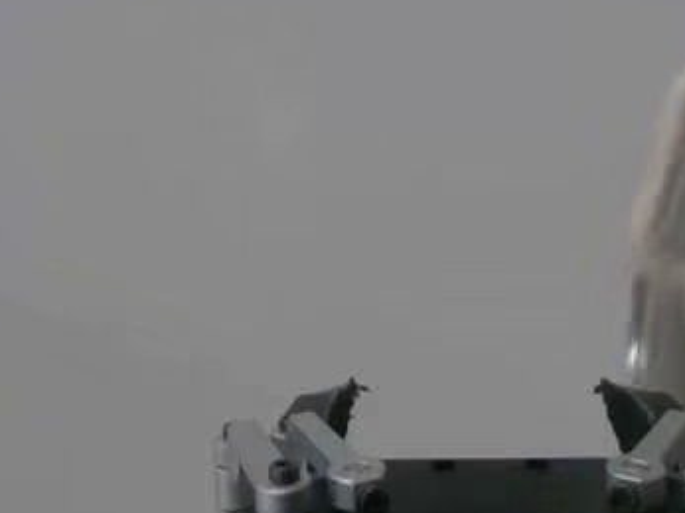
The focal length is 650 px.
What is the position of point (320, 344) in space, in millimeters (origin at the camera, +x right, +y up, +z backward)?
(-17, -77, -581)

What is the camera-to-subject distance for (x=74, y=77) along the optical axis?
0.572m

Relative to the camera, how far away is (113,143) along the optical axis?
57.4cm

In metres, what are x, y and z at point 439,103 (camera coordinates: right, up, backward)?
(0.083, 0.130, -0.543)

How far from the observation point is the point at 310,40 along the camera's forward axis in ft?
1.793

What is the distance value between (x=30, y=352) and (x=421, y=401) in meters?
0.339

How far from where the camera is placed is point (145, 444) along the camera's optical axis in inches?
23.89

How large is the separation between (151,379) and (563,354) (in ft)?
1.191

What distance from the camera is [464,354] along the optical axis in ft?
1.871

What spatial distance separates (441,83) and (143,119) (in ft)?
0.821

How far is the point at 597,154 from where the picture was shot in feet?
1.755

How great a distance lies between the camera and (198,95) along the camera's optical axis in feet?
1.842

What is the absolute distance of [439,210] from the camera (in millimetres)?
555

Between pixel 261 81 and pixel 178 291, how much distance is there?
0.628 feet

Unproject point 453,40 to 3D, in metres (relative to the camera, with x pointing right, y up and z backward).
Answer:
(0.093, 0.182, -0.535)

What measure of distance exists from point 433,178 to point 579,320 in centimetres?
18.1

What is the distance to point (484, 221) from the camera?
55.3 centimetres

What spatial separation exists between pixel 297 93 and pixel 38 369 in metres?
0.326
